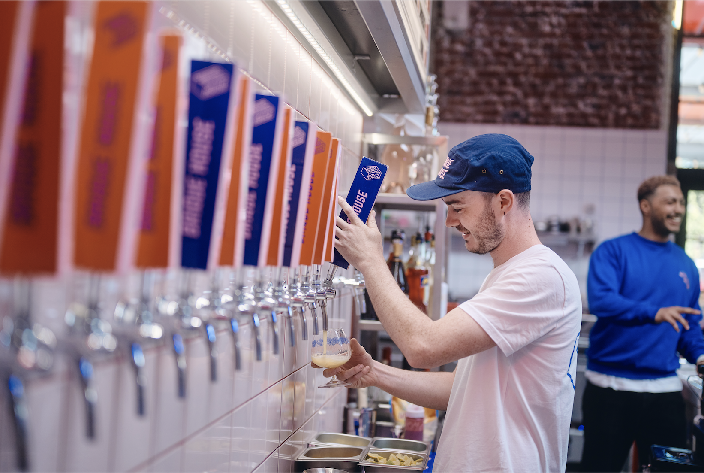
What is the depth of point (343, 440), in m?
1.954
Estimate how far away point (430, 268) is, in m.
2.537
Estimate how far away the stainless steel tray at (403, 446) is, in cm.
197.7
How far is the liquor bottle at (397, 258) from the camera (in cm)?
250.2
